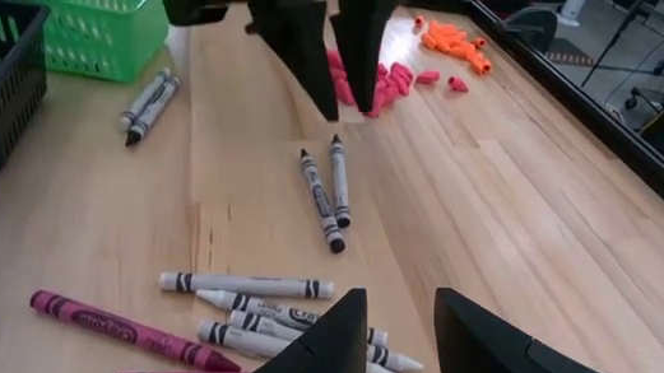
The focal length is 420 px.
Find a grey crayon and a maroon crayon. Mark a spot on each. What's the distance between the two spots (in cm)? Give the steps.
Grey crayon: at (335, 152), depth: about 29.0 cm
Maroon crayon: at (159, 343), depth: about 17.0 cm
Offset across the image: about 12.0 cm
Depth offset = 29.0 - 17.0 = 12.0 cm
Straight-line distance = sqrt(offset across the image^2 + depth offset^2) = sqrt(12.0^2 + 12.0^2) = 17.0 cm
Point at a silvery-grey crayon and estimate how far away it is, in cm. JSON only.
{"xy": [333, 233], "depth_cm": 23.5}
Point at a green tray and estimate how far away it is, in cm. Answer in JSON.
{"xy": [106, 33], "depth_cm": 27.3}
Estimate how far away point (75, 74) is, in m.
0.296
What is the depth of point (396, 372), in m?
0.192
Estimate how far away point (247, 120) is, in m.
0.305
